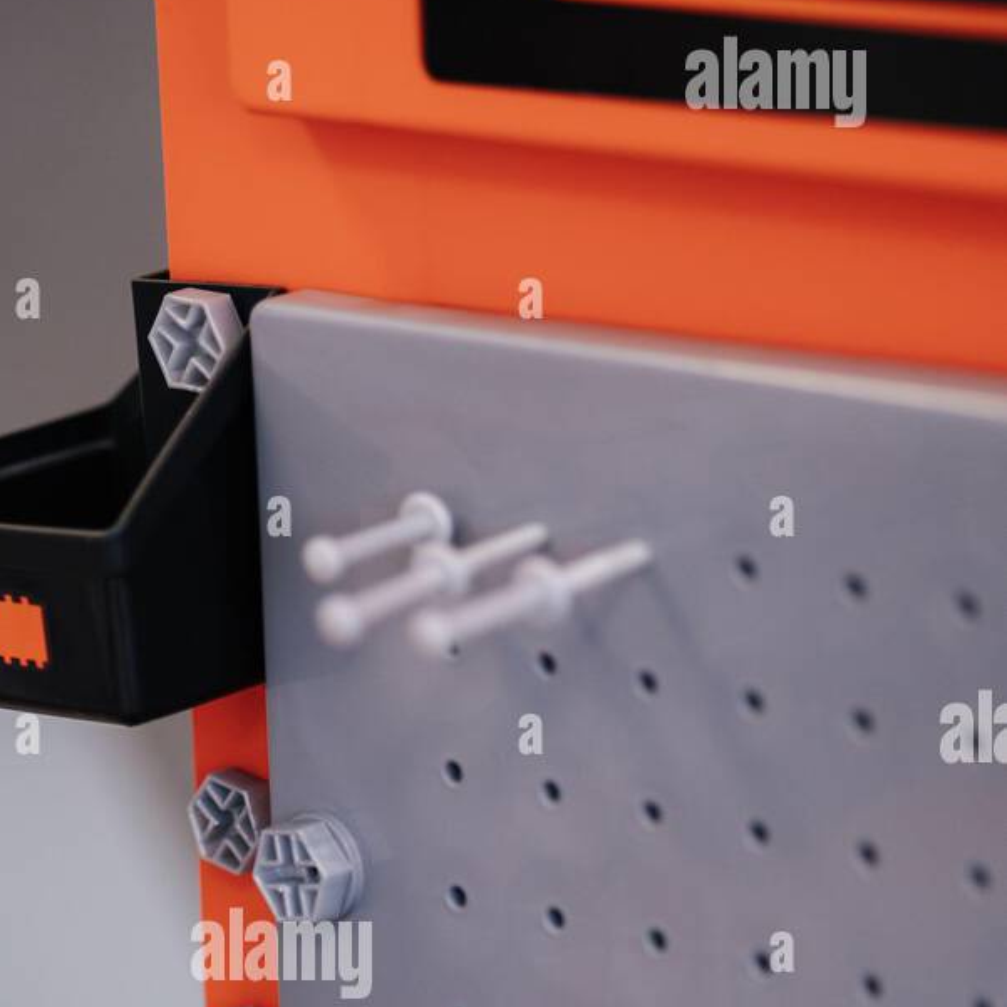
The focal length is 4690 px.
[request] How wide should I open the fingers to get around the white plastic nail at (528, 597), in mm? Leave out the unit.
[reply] 14
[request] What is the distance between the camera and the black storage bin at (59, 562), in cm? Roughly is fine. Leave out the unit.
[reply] 106
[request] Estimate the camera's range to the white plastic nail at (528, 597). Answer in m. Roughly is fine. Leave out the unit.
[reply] 0.99
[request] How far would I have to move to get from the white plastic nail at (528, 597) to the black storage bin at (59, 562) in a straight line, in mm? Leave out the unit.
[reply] 126
